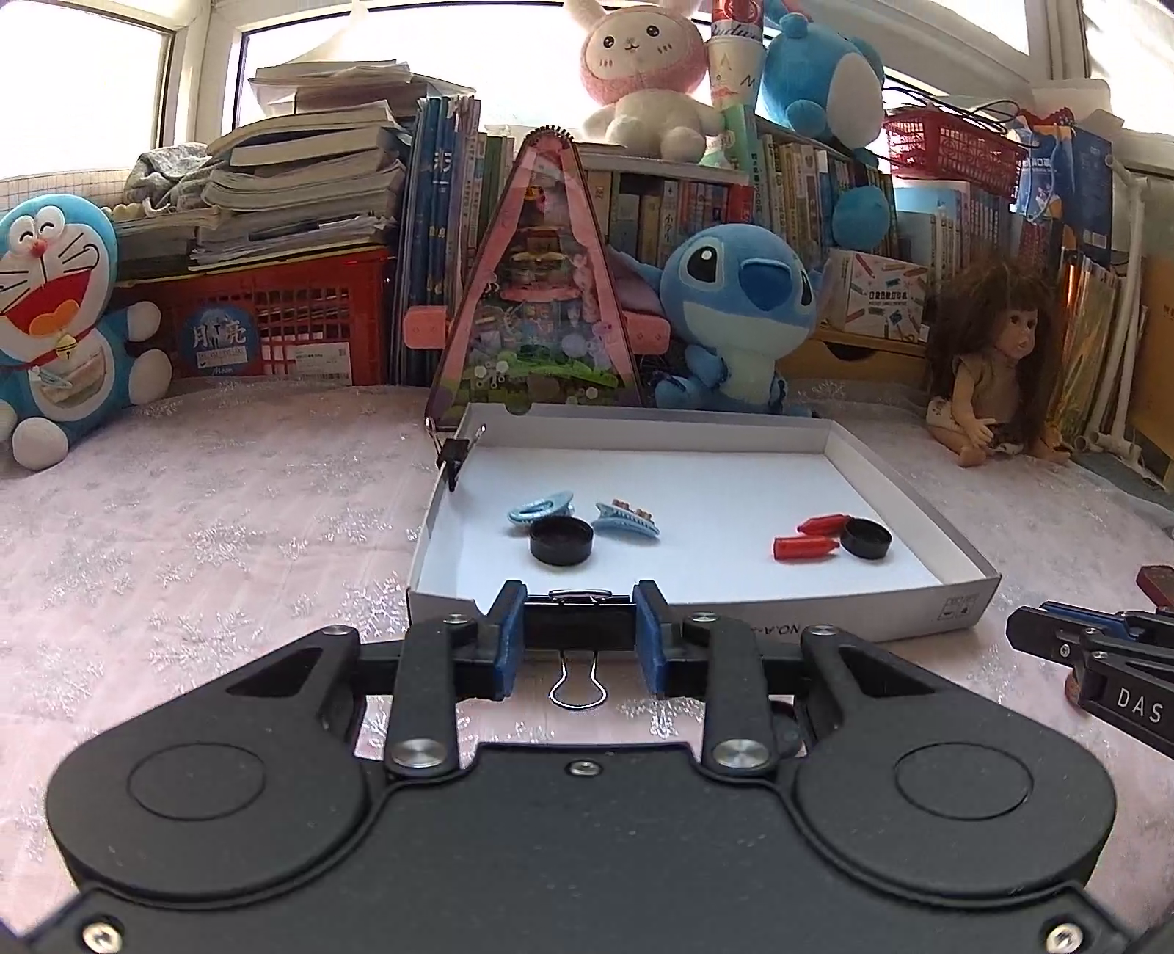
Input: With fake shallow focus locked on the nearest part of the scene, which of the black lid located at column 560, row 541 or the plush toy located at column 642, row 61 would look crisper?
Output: the black lid
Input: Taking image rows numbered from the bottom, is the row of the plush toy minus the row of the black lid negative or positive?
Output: positive
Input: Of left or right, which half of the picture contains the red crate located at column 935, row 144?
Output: right
